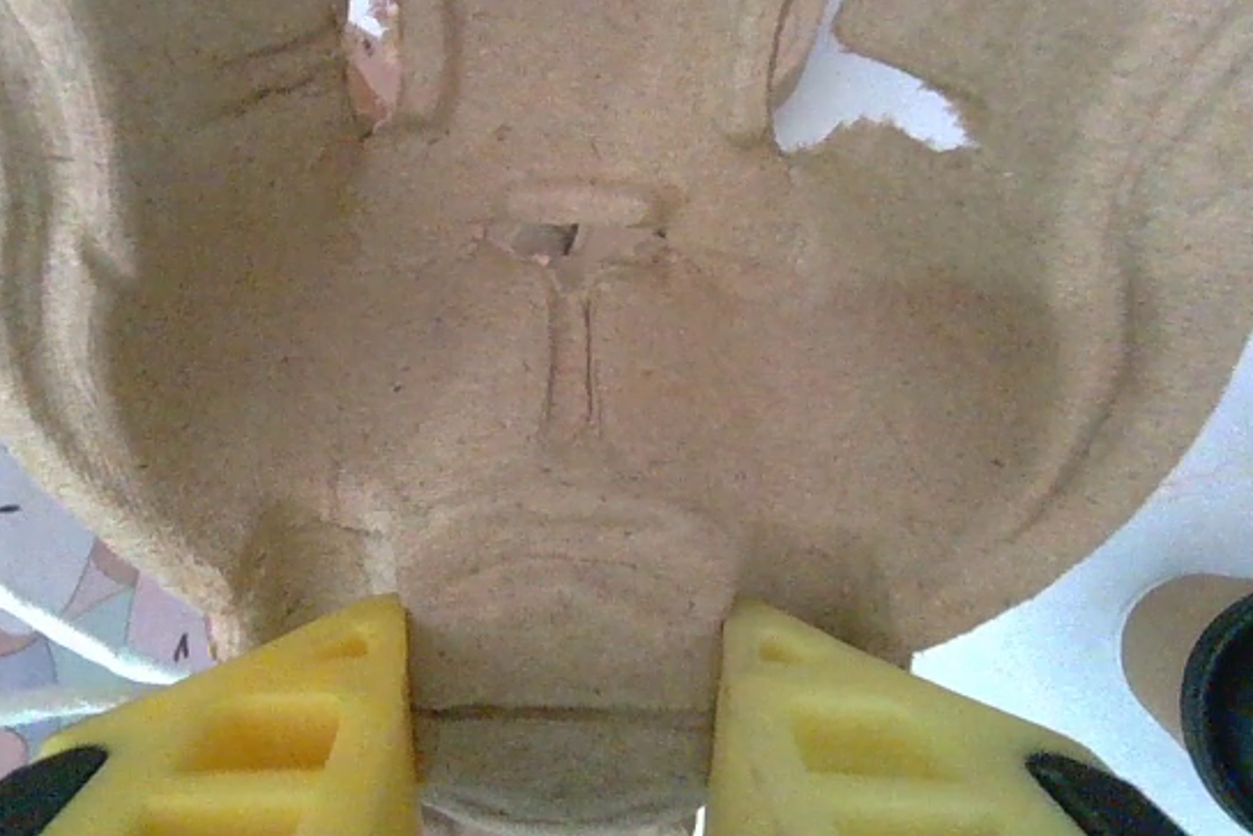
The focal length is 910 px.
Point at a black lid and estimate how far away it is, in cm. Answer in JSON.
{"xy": [1240, 666], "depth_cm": 28.9}
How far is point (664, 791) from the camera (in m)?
0.085
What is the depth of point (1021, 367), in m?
0.077
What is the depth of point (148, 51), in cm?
6.9
